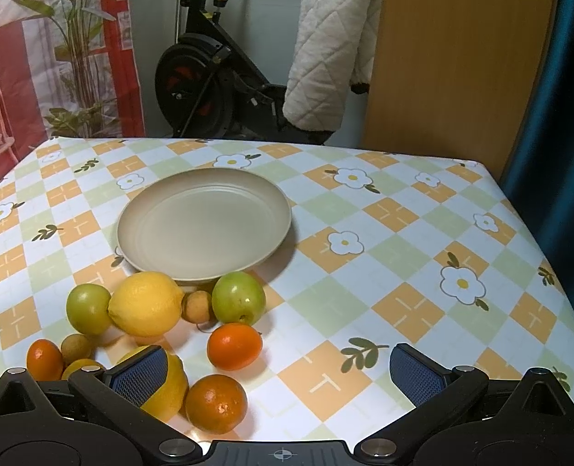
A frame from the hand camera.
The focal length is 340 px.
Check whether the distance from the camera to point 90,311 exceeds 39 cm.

No.

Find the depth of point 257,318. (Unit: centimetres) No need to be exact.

Approximately 28 cm.

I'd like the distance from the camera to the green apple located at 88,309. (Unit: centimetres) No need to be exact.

Approximately 26 cm.

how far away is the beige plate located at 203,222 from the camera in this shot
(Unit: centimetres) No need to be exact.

Approximately 40 cm.

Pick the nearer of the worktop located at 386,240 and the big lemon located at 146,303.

The big lemon.

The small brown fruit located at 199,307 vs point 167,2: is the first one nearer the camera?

Yes.

